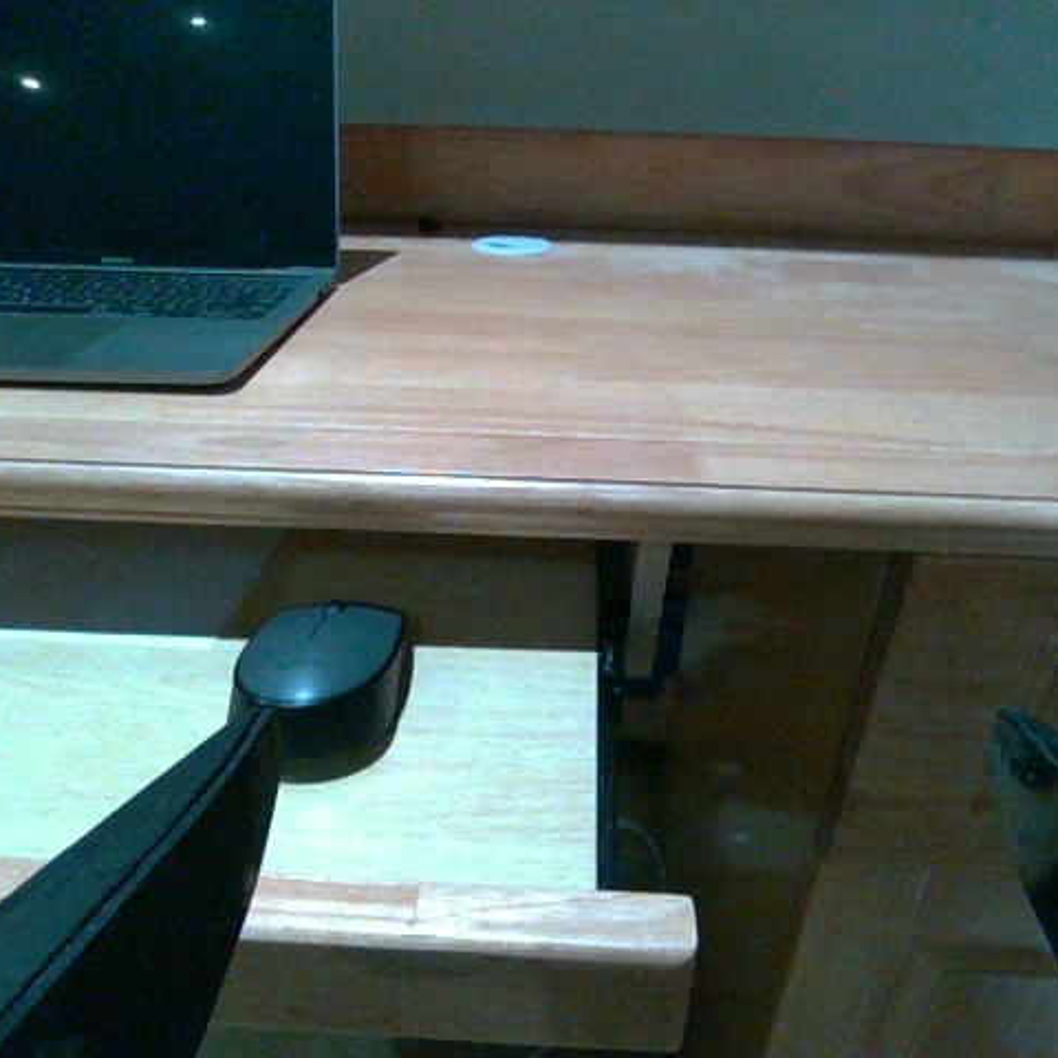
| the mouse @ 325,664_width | 57 millimetres |
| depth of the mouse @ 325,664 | 287 millimetres |
